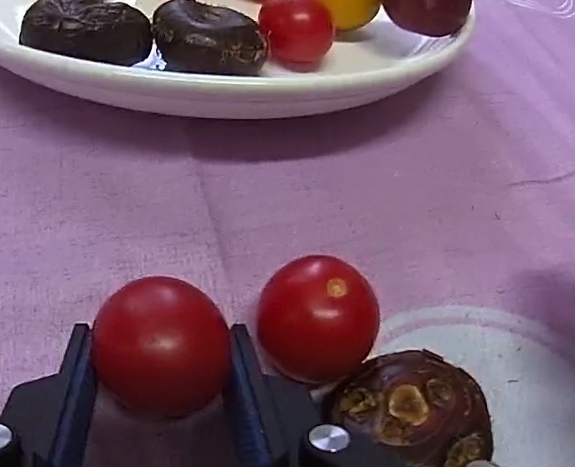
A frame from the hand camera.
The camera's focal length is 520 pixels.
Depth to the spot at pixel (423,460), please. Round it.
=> about 0.10 m
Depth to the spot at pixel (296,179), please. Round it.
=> about 0.17 m
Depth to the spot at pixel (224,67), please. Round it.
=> about 0.16 m
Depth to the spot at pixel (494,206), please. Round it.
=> about 0.18 m
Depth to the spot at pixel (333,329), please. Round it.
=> about 0.11 m
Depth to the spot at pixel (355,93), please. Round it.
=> about 0.15 m
